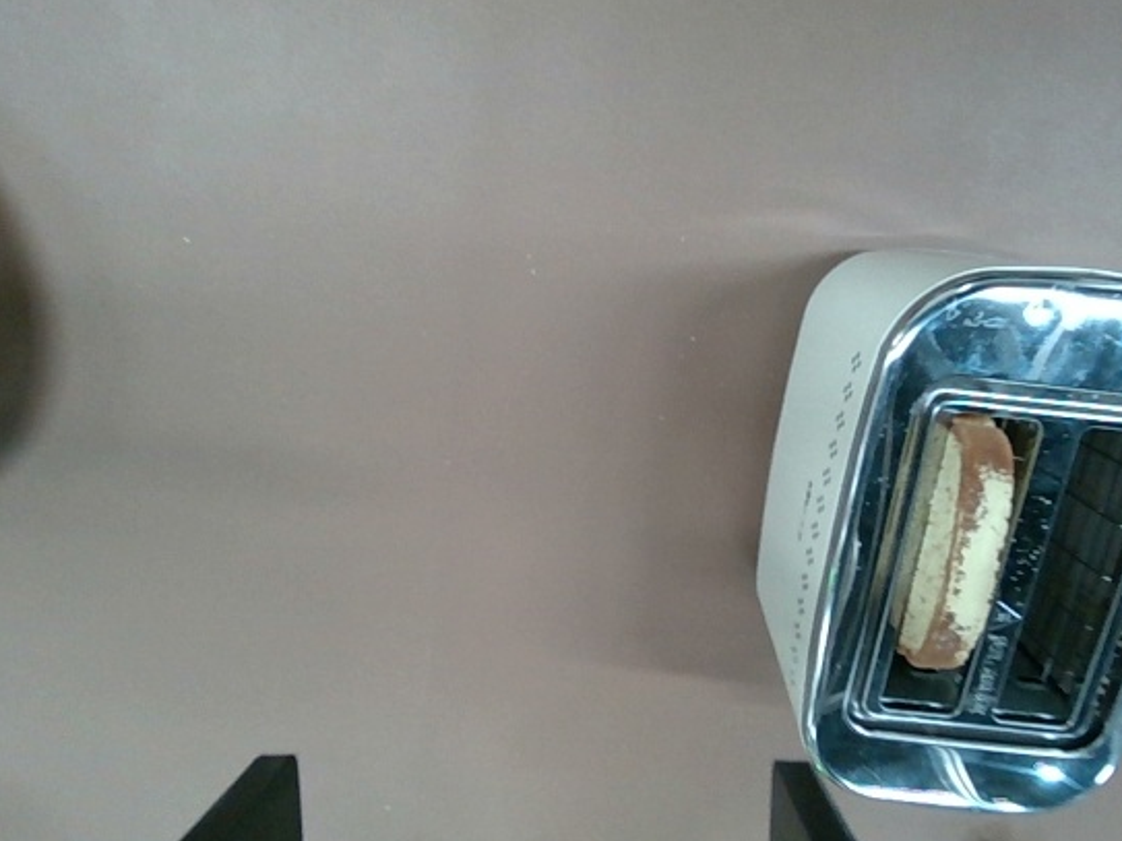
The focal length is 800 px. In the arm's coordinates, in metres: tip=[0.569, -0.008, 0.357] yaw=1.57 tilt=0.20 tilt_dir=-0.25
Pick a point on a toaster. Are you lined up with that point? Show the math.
Toaster: pixel (837, 486)
Spot straight below the gripper: (601, 406)
Gap right in the picture ≈ 0.107 m
Gap up in the picture ≈ 0.000 m
Picture right, in the arm's axes = (cos(yaw), sin(yaw)) = (cos(1.57), sin(1.57)) = (0.001, 1.000)
Picture up, in the arm's axes = (-sin(yaw), cos(yaw)) = (-1.000, 0.001)
Move = gap right × picture right + gap up × picture up = 0.107 × (0.001, 1.000) + 0.000 × (-1.000, 0.001) = (0.000, 0.107) m
New position = tip + move = (0.569, -0.008) + (0.000, 0.107) = (0.569, 0.099) m
Distance to move = √(0.000² + 0.107²) = 0.107 m
Lined up (within 0.02 m)? 0.107 ≥ 0.02, so no
